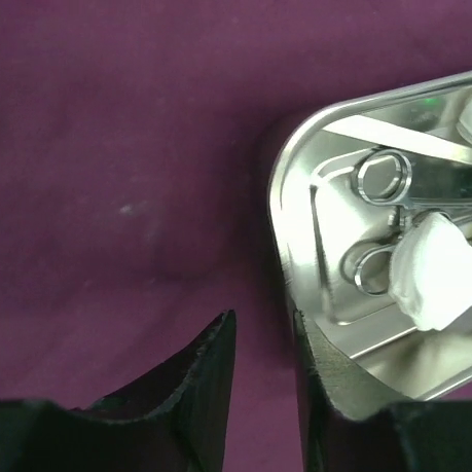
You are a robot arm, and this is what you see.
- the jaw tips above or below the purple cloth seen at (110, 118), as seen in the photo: below
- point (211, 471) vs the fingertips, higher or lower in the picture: lower
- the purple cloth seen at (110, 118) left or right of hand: left
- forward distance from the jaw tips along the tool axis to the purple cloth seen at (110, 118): 4.8 centimetres
